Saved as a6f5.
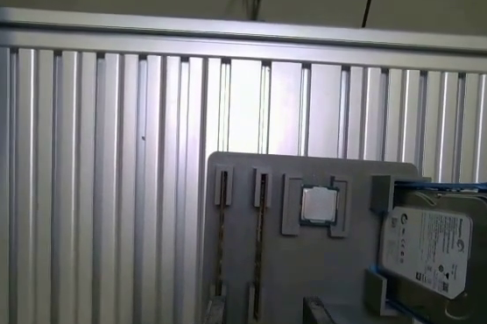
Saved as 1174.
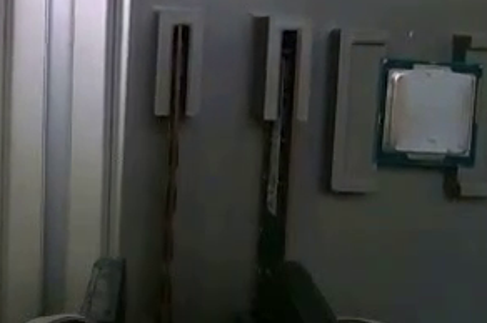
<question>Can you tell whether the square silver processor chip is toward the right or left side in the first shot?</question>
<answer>right</answer>
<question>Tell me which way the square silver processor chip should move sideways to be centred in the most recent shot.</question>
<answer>left</answer>
